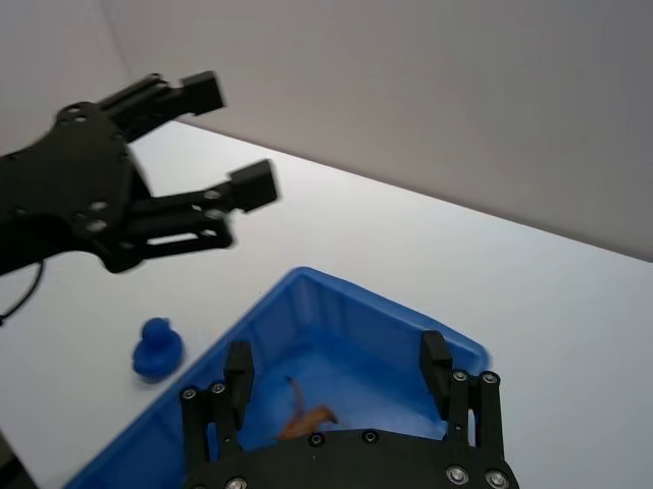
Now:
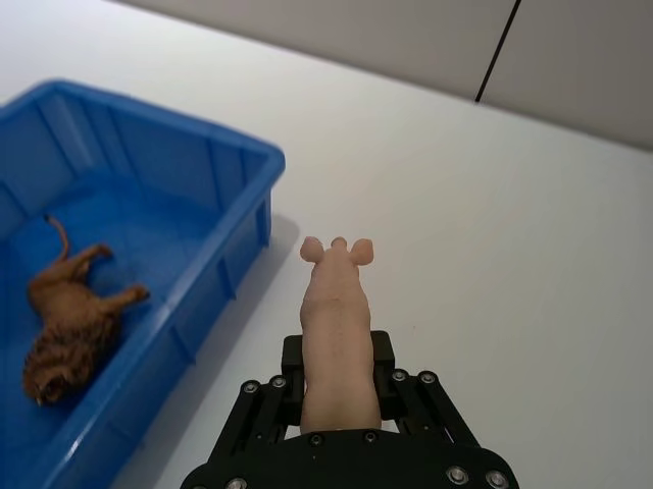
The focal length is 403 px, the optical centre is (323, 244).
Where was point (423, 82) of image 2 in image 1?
[609, 240]
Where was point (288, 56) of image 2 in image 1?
[466, 212]
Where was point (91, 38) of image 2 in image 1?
[302, 197]
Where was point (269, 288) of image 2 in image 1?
hidden
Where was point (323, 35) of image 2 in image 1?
[501, 194]
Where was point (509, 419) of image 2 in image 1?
out of view
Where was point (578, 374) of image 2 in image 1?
out of view
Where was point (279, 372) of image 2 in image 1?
out of view
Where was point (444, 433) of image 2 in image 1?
on the gripper
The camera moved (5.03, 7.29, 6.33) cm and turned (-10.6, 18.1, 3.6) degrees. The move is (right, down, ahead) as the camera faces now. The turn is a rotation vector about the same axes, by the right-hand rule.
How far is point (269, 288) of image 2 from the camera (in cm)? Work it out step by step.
Same point in image 1: hidden, so can't triangulate
Depth ≈ 27.0 cm
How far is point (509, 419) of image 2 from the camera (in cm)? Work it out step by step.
Same point in image 1: out of view, so can't triangulate
Depth ≈ 22.9 cm
